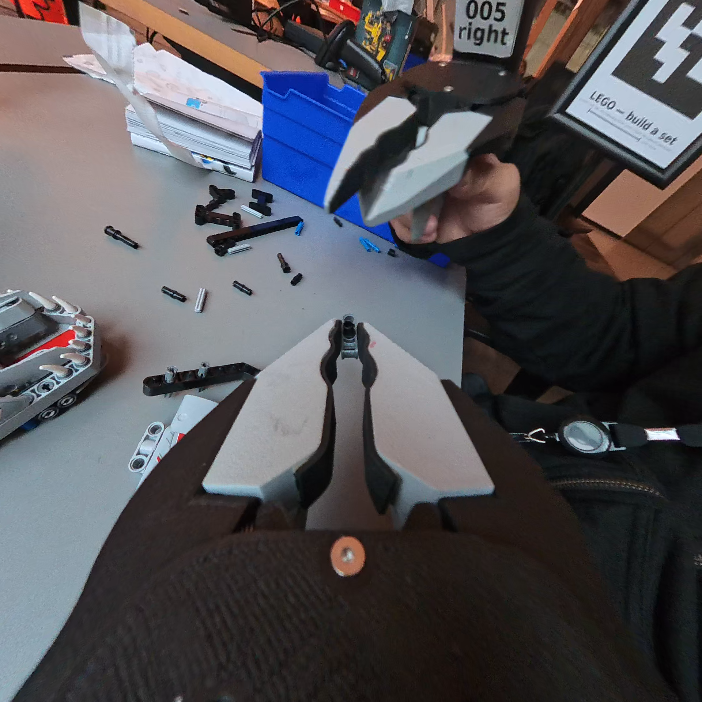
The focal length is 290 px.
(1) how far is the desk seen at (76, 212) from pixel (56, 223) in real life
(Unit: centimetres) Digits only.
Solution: 2
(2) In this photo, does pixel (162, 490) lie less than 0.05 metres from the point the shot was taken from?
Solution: no
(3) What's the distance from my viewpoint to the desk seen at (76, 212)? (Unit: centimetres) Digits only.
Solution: 23
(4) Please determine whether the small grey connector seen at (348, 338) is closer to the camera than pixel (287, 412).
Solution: no
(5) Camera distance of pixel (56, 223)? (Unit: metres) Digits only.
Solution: 0.22
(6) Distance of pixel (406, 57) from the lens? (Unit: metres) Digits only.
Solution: 0.67
